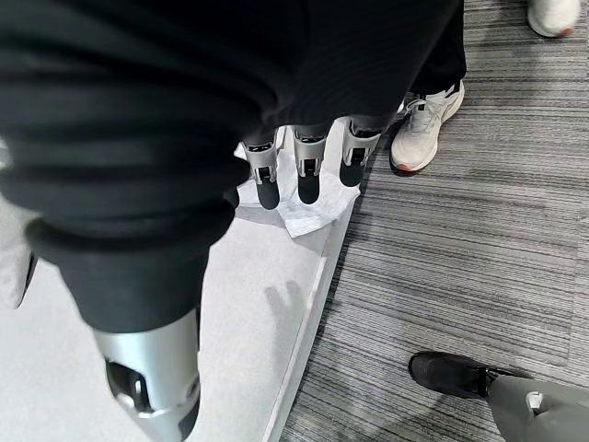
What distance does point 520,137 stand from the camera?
61.4 cm

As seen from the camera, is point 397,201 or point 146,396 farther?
point 397,201

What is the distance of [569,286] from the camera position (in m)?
0.522

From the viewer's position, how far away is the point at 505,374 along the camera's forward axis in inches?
20.30

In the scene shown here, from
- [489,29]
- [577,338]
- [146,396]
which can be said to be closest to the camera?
[146,396]

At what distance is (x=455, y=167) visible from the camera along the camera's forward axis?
0.639 m

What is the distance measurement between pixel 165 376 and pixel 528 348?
0.671m

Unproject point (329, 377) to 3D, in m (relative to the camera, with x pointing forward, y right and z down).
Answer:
(0.605, 0.103, 0.294)

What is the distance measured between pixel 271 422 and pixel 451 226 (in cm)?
52.0

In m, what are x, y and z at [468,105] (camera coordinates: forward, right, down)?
(0.669, 0.432, -0.298)

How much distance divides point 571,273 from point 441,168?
30.4 cm

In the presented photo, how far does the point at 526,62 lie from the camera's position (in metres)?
0.653

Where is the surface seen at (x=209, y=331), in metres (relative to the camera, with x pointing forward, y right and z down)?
(0.301, -0.073, 0.099)

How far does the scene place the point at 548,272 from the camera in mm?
538

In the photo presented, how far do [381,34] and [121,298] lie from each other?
0.245ft

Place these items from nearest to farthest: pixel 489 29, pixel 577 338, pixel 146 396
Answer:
pixel 146 396
pixel 577 338
pixel 489 29

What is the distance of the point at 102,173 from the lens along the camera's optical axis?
0.150 feet

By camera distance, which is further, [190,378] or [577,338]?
[577,338]

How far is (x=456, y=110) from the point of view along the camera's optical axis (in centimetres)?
66.2

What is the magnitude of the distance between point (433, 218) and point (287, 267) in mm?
458

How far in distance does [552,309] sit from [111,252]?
2.337ft

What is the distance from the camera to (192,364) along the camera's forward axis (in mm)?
73

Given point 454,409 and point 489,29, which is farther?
point 489,29
